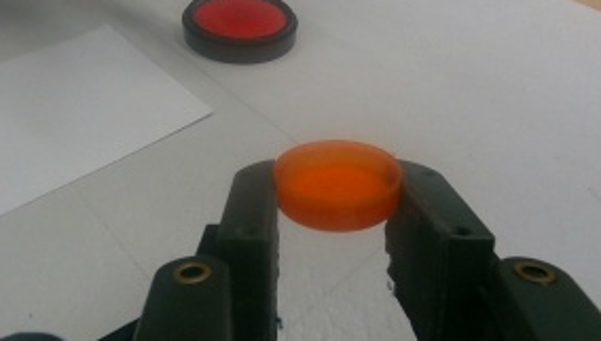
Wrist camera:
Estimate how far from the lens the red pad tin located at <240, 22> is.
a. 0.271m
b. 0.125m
a. 0.271m
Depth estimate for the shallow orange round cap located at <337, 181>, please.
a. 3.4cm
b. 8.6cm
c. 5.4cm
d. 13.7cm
b. 8.6cm
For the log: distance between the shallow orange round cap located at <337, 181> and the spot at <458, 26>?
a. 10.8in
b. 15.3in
a. 10.8in
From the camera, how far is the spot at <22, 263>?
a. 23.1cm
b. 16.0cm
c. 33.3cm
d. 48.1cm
b. 16.0cm
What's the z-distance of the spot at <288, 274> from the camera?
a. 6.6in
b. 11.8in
a. 6.6in
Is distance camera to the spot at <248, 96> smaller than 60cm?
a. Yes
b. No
a. Yes
